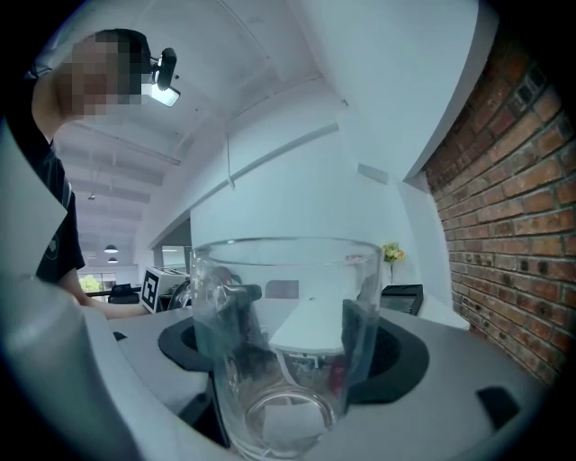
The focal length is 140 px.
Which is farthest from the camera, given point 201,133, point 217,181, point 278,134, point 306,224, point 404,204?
point 201,133

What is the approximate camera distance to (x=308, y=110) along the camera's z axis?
3.527ft

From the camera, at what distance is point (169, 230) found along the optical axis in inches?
95.91

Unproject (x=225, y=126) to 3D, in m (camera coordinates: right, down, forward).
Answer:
(-0.927, -1.578, 1.612)

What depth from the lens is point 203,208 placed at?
5.600ft

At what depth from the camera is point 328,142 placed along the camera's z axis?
1.030 meters

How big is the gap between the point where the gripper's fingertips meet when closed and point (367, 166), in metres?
0.978

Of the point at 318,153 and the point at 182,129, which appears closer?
the point at 318,153

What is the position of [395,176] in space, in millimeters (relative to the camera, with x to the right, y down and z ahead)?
(671, -345, 678)

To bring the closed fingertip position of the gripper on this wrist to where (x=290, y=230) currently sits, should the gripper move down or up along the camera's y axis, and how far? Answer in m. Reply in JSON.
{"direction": "up", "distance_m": 0.064}

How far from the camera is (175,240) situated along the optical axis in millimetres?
3052

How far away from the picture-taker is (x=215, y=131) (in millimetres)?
1715

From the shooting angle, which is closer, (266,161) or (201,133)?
(266,161)

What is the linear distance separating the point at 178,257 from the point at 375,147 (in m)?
5.362

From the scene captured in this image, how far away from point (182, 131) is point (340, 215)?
2.864m

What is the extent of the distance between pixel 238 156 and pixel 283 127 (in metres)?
0.595

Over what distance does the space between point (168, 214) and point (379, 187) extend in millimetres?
3354

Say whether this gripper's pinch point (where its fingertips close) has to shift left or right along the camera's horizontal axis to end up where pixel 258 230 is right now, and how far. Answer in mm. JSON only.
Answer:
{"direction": "left", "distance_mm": 266}

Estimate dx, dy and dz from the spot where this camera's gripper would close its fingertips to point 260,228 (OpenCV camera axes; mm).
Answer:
(-248, -91, 1146)

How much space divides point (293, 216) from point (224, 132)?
5.563 feet

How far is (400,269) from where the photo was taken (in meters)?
0.734

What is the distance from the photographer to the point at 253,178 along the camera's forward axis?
4.427ft

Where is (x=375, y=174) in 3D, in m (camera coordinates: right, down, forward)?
(0.604, -0.399, 0.793)

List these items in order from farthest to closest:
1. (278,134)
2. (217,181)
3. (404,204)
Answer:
1. (217,181)
2. (278,134)
3. (404,204)

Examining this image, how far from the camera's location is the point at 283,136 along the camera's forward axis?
117.0cm

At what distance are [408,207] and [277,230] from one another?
97.0cm

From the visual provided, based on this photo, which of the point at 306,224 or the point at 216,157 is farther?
the point at 216,157
